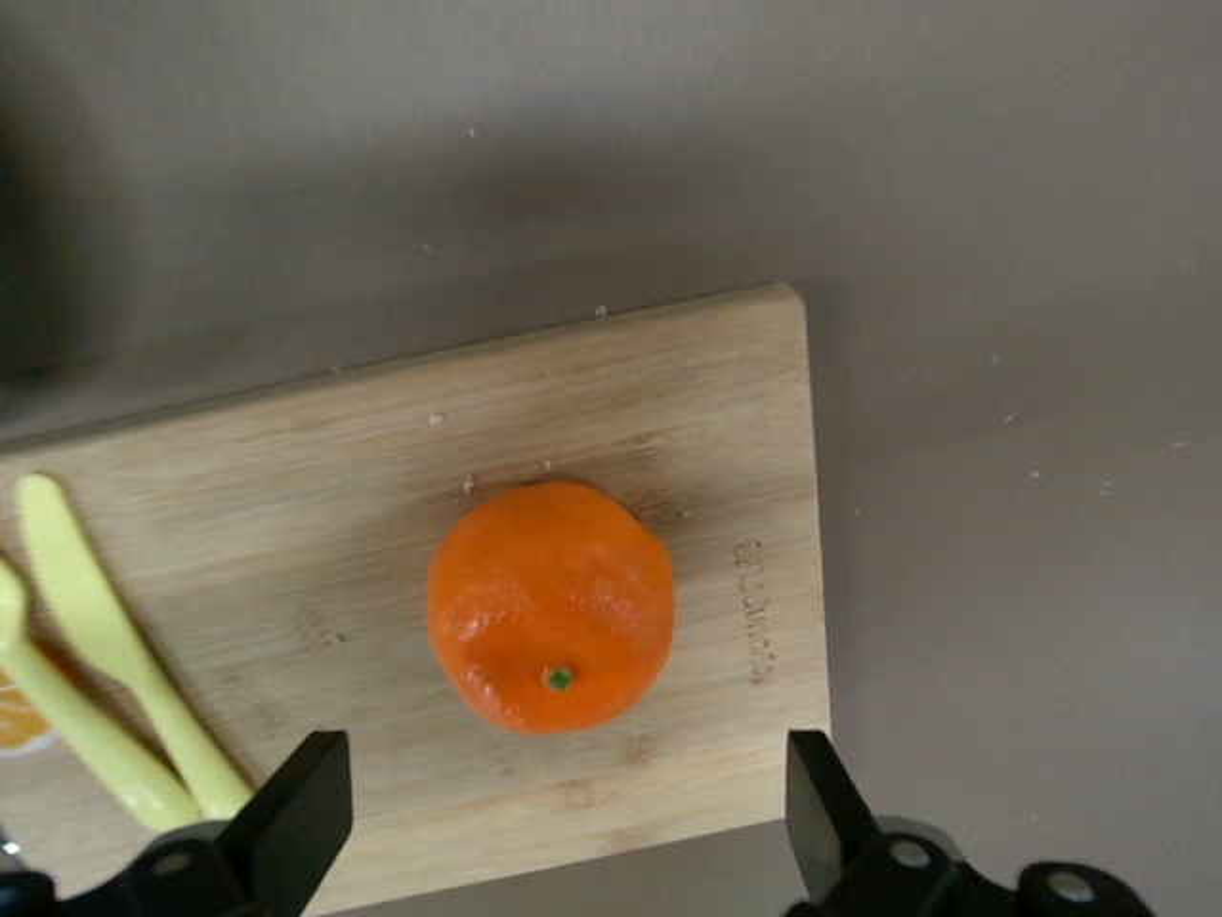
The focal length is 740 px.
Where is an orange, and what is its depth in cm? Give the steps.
Pixel: (548, 583)
Opposite edges: (550, 484), (550, 732)
Apparent span = 732 - 484 = 248 px
Real span ≈ 7.1 cm
Distance = focal length × real span / apparent span = 740 × 7.1 / 248 = 21.2 cm
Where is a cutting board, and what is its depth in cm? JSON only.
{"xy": [270, 526], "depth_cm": 23.3}
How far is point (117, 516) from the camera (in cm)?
22.6
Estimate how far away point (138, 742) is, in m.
0.266
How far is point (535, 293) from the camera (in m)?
0.223
